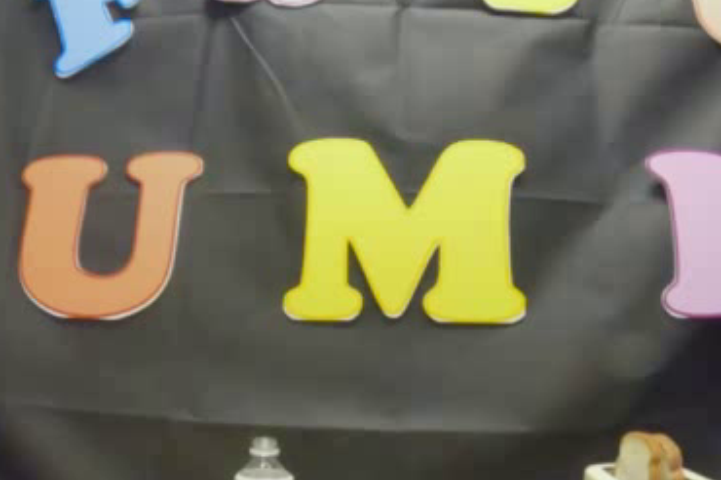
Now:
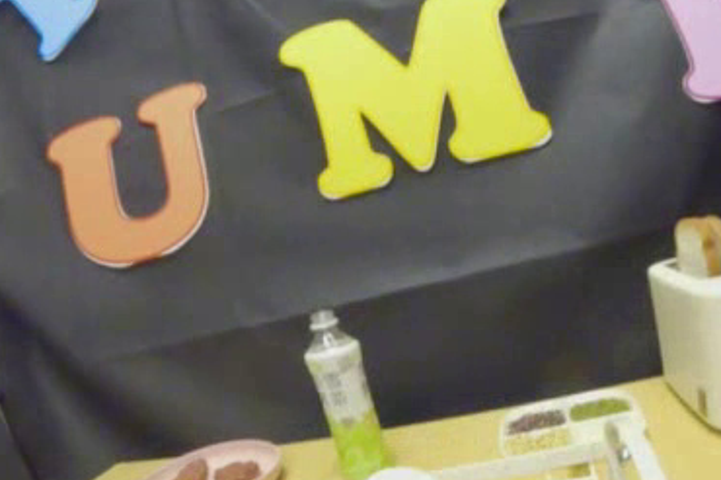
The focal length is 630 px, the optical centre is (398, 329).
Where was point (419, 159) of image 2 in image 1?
[391, 304]
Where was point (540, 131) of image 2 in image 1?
[514, 309]
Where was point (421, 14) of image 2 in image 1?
[439, 159]
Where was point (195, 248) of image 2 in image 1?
[139, 323]
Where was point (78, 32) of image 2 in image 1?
[101, 59]
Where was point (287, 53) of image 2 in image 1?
[296, 157]
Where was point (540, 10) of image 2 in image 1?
[552, 186]
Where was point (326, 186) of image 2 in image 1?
[290, 303]
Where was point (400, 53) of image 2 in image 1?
[406, 192]
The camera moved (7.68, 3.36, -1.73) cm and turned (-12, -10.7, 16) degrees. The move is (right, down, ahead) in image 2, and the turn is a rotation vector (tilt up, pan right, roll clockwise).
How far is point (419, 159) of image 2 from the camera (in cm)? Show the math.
In image 1: (391, 304)
Lens distortion: too large to triangulate
Depth ≈ 82.9 cm
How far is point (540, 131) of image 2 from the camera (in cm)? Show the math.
In image 1: (514, 309)
Lens distortion: too large to triangulate
Depth ≈ 79.8 cm
